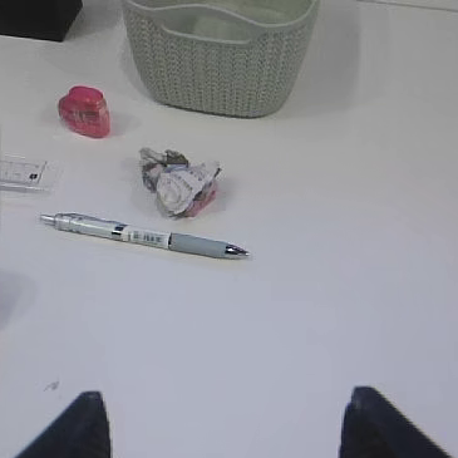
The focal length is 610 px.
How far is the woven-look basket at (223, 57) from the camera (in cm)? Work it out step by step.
True span ≈ 13.4 cm
Opposite edges: (134, 58), (301, 58)
Span in pixels = 301 − 134 = 167 px
Distance from the camera = focal length × true span ÷ span in pixels = 610 × 13.4 ÷ 167 = 48.9 cm
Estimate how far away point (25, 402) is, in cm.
35.5
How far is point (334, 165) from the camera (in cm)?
49.5
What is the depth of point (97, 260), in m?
0.42
